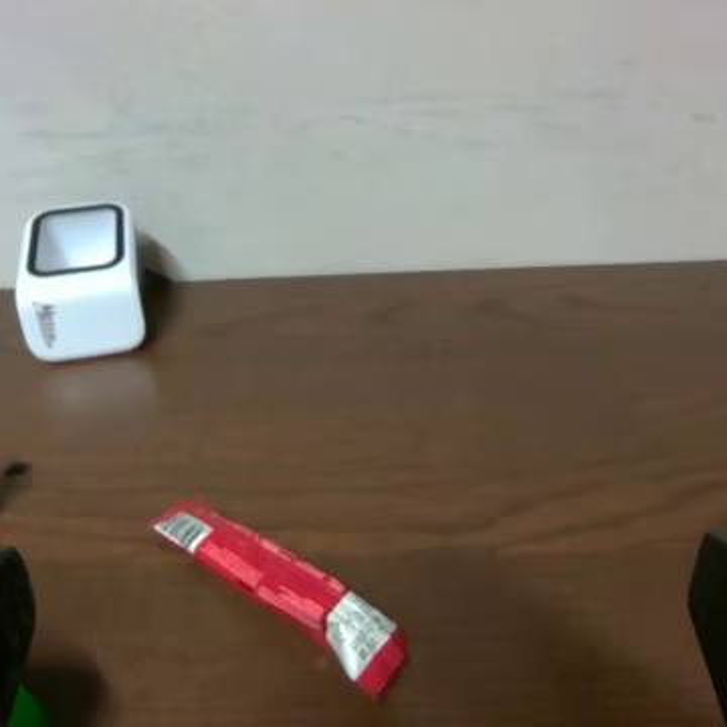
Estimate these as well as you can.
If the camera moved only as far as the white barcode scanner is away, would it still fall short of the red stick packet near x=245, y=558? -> no
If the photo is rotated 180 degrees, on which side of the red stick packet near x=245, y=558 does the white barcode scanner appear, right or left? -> right
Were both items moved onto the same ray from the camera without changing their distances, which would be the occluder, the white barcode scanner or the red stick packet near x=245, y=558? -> the red stick packet
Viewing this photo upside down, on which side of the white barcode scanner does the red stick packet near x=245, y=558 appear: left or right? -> left
